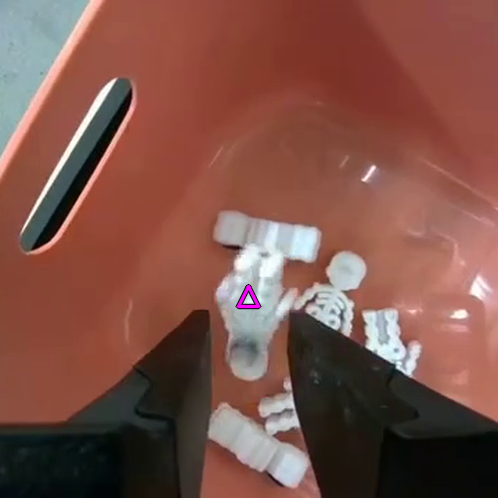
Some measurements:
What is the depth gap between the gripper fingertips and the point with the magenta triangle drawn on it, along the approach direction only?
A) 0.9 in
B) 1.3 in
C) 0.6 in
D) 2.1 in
B
